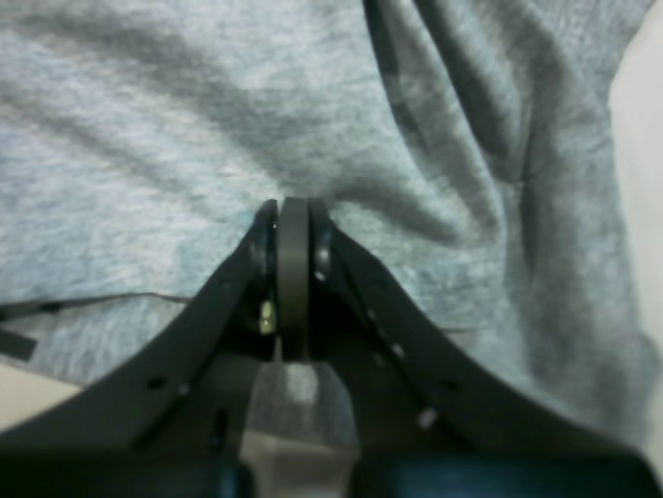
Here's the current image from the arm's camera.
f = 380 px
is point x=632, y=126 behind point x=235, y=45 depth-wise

Yes

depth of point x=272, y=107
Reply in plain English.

The depth of point x=272, y=107 is 13.2 centimetres.

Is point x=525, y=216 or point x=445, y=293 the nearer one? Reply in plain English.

Checking point x=525, y=216 against point x=445, y=293, the one with less depth is point x=445, y=293.

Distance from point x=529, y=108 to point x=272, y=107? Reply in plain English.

Between point x=272, y=107 and point x=529, y=108, the distance is 10.3 centimetres.

